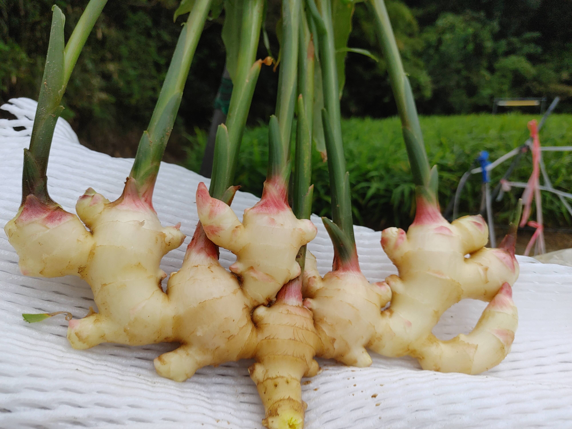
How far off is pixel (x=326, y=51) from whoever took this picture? I'd estimate 36.2 centimetres.
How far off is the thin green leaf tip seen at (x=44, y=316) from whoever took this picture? I'd estimate 27.2 centimetres.
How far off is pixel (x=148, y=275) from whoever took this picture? I'd estimate 28.2 centimetres.
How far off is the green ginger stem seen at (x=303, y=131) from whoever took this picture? I'd estimate 33.2 centimetres.
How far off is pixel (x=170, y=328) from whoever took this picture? I'd estimate 27.9 centimetres.
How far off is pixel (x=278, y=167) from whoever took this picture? I'd estimate 30.7 centimetres.
